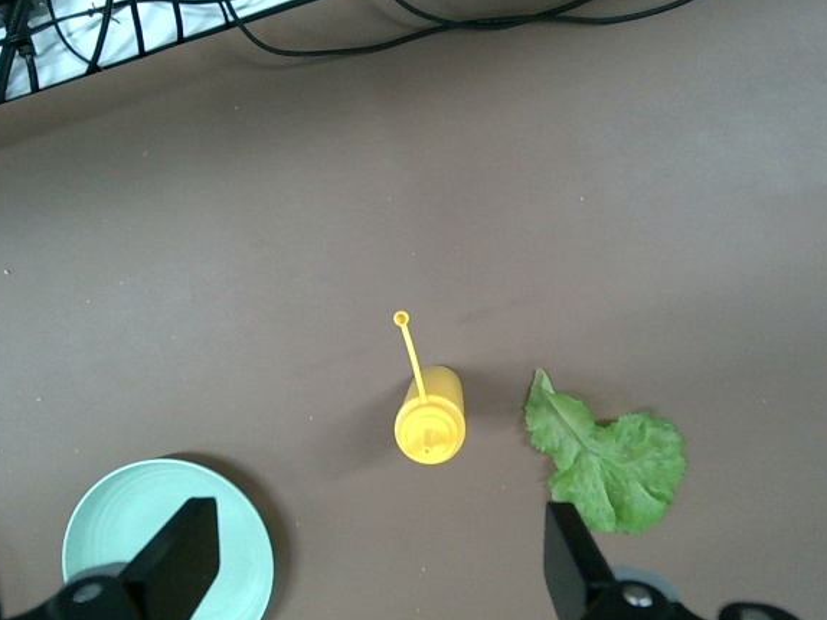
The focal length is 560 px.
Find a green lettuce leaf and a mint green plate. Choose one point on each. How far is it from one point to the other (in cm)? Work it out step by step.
Green lettuce leaf: at (618, 473), depth ≈ 49.6 cm
Mint green plate: at (133, 502), depth ≈ 52.5 cm
Difference across the image ≈ 45.1 cm
Depth difference = 52.5 − 49.6 = 2.9 cm
Distance = √(difference across the image² + depth difference²) = √(45.1² + 2.9²) = 45.2 cm
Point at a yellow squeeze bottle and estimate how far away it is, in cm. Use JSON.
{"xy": [430, 417], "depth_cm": 36.1}
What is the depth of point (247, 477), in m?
0.525
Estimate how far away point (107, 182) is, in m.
0.521
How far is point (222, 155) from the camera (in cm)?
51.3
